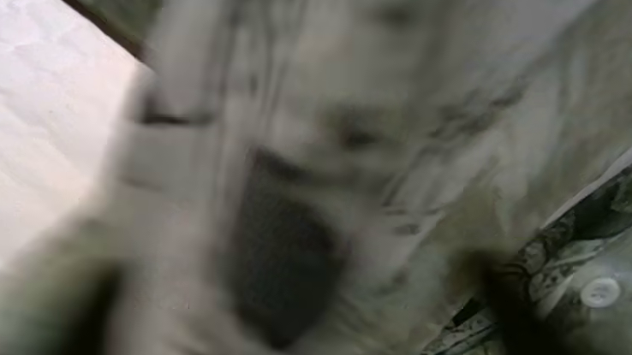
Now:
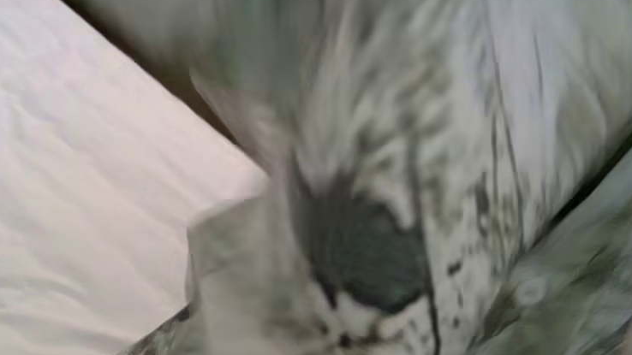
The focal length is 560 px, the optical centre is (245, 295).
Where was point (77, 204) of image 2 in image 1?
[32, 185]
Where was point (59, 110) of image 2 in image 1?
[9, 80]
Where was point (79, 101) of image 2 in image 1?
[31, 68]
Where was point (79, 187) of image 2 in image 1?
[34, 166]
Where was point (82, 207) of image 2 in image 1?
[38, 188]
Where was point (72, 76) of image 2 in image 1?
[23, 41]
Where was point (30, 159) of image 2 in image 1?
out of view
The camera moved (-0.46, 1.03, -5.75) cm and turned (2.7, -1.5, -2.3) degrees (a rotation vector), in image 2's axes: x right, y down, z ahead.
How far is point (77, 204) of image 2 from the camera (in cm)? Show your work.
Same point in image 1: (32, 185)
Lens distortion: small
Without the rotation = (32, 185) rotated by (-2.7, 1.5, 2.3) degrees = (54, 205)
Parallax in x = 54 − 77 = -23 px
Pixels from centre = 54 − 245 = -191 px
Depth = (focal length × move right − pixels from centre × move ahead) / parallax = (560 × (-0.46) − (-191) × (-5.75)) / (-23) = (-257.6 − 1098.25) / (-23) = -1355.85 / (-23) = 58.9 cm
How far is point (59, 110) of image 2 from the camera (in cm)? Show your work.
Same point in image 1: (9, 80)
Lens distortion: small
Without the rotation = (9, 80) rotated by (-2.7, 1.5, 2.3) degrees = (38, 103)
Parallax in x = 38 − 59 = -21 px
Pixels from centre = 38 − 245 = -207 px
Depth = (focal length × move right − pixels from centre × move ahead) / parallax = (560 × (-0.46) − (-207) × (-5.75)) / (-21) = (-257.6 − 1190.25) / (-21) = -1447.85 / (-21) = 68.9 cm
